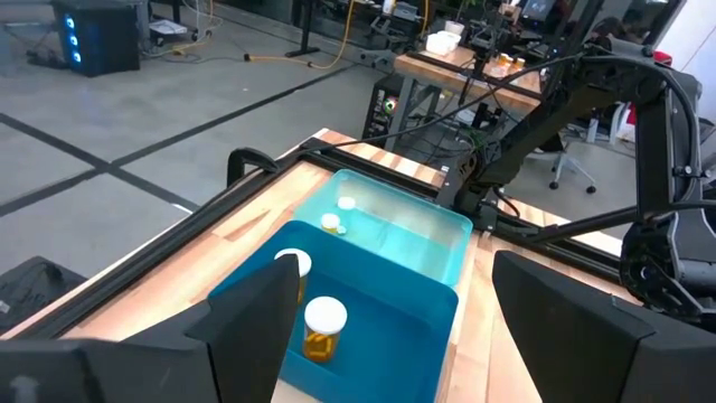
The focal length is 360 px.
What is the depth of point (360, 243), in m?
0.620
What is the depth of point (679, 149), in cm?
35.3
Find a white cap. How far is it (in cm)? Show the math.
Position in the image: (327, 314)
Edges: (304, 316), (346, 316)
Size in pixels = 346 - 304 = 42 px
Actual size ≈ 4.5 cm
Distance = focal length × actual size / size in pixels = 360 × 4.5 / 42 = 38.6 cm
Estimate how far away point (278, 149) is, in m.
2.703
